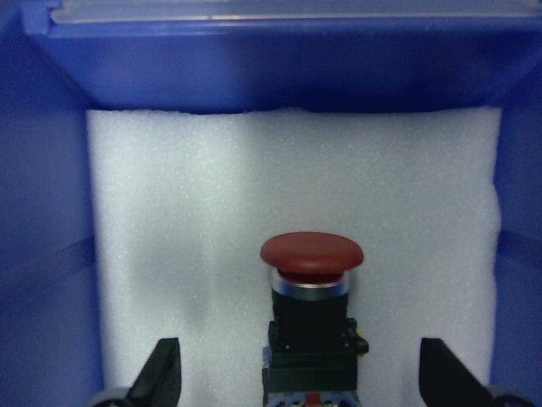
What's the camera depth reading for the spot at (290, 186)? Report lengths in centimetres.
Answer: 16.6 cm
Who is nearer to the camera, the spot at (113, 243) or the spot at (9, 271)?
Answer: the spot at (9, 271)
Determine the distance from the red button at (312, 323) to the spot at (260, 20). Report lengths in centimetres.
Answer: 10.5 cm
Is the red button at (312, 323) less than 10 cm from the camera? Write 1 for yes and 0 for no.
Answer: 0
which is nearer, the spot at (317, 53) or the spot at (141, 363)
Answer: the spot at (317, 53)
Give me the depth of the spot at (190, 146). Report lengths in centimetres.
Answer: 16.3 cm
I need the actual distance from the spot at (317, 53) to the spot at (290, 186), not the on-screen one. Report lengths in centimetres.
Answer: 5.4 cm
